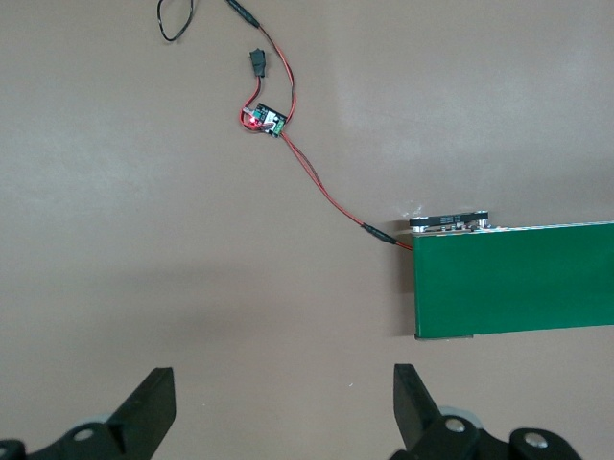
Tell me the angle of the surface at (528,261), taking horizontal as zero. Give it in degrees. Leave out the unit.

1

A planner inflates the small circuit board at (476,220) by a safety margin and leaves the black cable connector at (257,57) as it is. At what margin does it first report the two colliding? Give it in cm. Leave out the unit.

29.8

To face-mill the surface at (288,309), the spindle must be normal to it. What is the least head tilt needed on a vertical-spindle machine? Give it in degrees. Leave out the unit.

0

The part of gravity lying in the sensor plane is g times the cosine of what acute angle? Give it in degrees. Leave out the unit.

84

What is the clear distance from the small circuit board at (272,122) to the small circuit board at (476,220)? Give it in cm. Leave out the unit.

22.7

